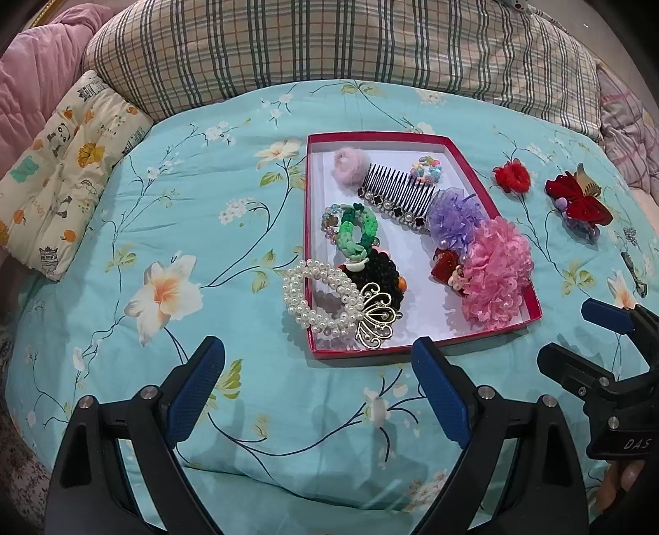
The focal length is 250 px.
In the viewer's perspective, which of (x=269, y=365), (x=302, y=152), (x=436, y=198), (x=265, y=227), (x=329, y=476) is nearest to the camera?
(x=329, y=476)

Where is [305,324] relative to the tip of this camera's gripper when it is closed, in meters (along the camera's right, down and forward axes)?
(-0.008, 0.004, 0.045)

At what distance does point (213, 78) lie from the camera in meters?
0.37

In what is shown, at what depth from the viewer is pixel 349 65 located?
1.189 ft

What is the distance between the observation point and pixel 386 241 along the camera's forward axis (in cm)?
24.6

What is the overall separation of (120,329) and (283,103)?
0.42 m

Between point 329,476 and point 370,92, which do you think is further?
point 370,92

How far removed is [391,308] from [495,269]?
0.289 ft

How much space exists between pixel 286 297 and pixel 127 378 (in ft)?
0.62

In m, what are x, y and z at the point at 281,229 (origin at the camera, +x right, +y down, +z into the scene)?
(-0.038, -0.042, 0.266)

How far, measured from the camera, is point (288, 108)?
365 millimetres

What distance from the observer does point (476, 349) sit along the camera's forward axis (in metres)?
0.18

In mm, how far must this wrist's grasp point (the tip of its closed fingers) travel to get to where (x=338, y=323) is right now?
46

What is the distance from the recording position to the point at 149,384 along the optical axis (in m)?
0.18

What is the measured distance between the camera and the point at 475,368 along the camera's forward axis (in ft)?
0.55

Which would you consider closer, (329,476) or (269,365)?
(329,476)

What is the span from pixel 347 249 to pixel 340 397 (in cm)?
11.5

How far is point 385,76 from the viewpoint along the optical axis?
0.37m

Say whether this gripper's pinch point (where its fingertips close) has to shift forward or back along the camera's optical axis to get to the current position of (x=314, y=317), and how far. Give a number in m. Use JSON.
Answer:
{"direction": "forward", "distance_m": 0.043}

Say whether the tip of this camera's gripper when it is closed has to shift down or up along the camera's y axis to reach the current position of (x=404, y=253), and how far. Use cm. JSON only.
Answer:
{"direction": "up", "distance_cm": 5.0}

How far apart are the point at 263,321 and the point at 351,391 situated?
9.3cm

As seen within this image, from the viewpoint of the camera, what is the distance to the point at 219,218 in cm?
28.5

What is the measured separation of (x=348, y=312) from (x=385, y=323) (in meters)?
0.03

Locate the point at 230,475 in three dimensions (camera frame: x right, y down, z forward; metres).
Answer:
(-0.066, 0.155, 0.136)

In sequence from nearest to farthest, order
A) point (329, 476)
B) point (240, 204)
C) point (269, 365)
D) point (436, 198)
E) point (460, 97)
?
point (329, 476)
point (269, 365)
point (436, 198)
point (240, 204)
point (460, 97)

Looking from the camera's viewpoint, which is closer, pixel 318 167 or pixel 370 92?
pixel 318 167

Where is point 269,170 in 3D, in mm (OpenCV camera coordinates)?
(-63, -133, 319)
